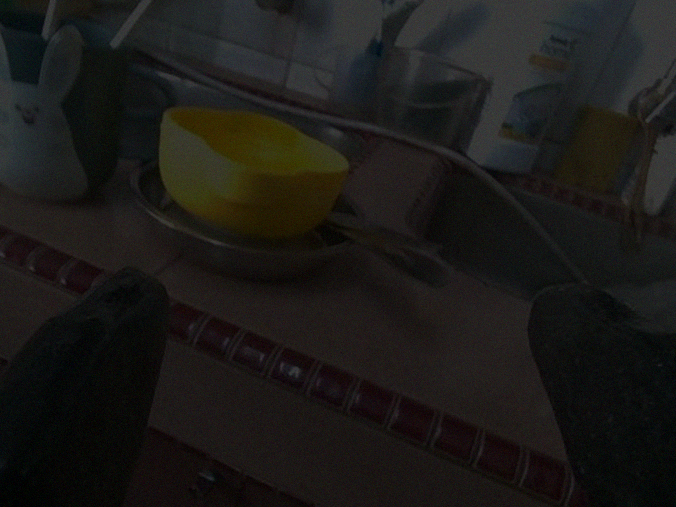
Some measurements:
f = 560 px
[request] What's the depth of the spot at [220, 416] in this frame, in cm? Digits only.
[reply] 26.5
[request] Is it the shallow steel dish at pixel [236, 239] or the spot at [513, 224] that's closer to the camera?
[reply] shallow steel dish at pixel [236, 239]
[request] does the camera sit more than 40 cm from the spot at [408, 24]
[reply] yes
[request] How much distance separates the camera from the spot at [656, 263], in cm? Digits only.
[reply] 66.2
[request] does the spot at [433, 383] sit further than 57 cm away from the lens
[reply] no
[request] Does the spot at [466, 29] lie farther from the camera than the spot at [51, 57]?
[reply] yes
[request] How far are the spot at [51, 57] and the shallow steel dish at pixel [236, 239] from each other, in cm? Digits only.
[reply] 13.0
